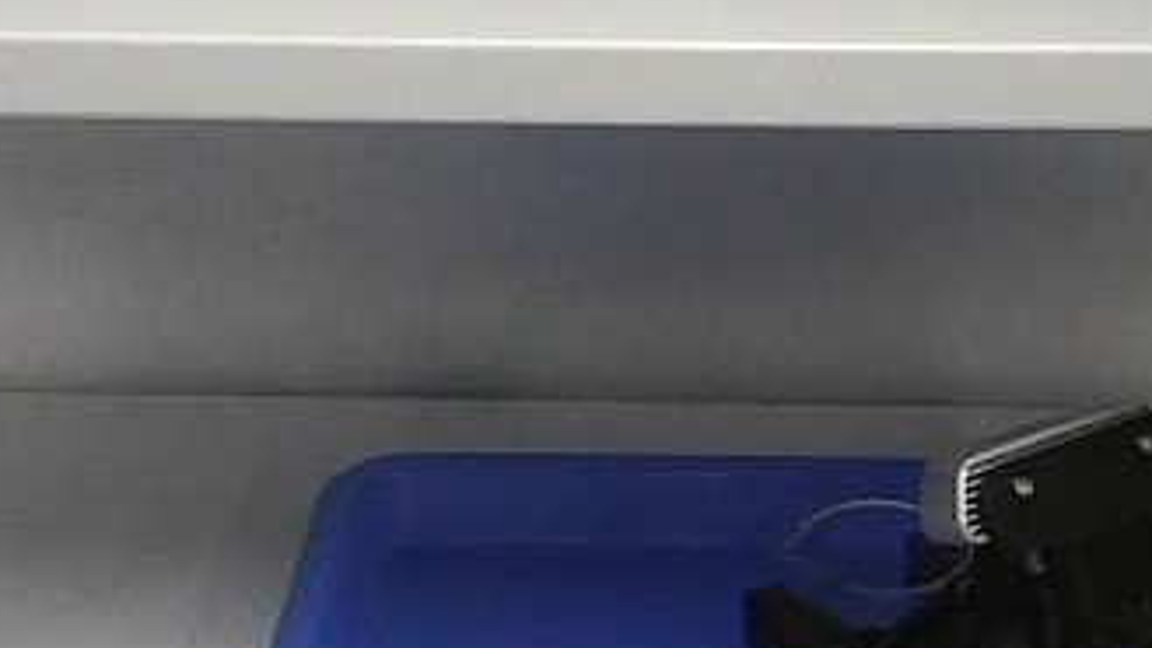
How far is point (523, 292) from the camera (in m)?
0.802
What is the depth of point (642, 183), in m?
0.780
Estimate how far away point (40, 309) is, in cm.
80.8
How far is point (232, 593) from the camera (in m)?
0.672
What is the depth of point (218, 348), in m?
0.813
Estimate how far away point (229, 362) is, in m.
0.816
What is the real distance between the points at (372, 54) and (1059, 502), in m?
0.214
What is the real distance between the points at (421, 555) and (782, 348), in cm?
21.6
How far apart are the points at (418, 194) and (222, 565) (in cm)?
19.6
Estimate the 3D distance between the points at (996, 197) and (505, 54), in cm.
44.2
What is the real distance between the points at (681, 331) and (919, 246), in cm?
11.7
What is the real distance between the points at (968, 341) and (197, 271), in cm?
36.0
